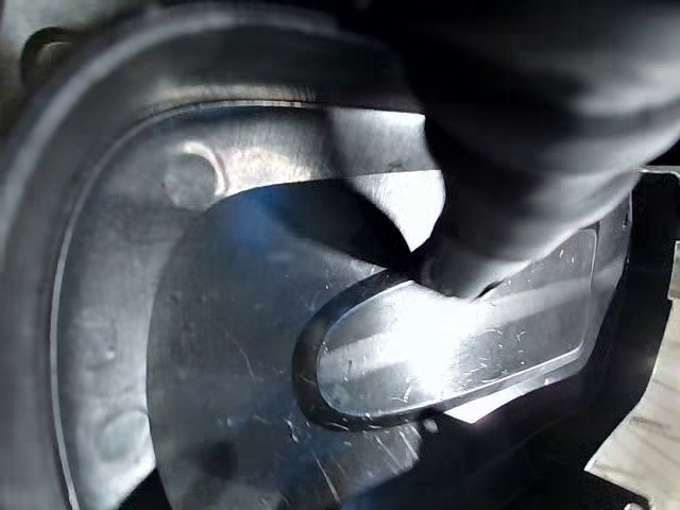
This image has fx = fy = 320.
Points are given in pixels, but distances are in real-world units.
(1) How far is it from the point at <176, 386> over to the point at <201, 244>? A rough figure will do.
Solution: 3 centimeters
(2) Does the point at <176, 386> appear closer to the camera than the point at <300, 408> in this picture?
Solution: yes
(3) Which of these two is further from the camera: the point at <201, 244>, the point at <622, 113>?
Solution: the point at <201, 244>
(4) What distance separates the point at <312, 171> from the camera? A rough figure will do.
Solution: 8 centimeters
